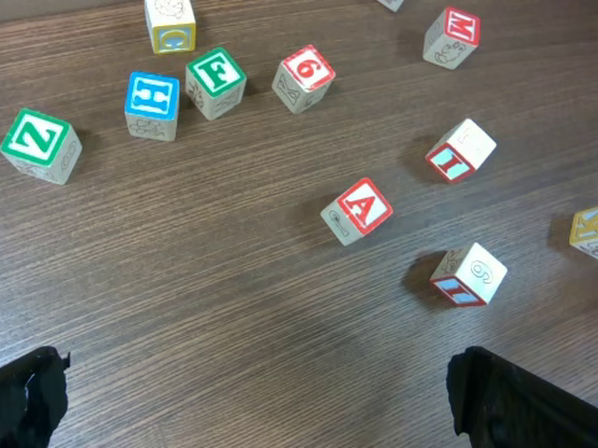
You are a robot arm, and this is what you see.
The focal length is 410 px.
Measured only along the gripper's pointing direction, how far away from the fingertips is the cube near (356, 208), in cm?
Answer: Estimated 16.3 cm.
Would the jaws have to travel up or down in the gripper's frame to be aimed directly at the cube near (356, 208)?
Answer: Move down.
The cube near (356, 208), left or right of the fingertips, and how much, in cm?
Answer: I'd say 5.8 cm to the right.
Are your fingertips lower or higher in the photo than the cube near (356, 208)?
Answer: In the photo, the fingertips appear lower than the cube near (356, 208).
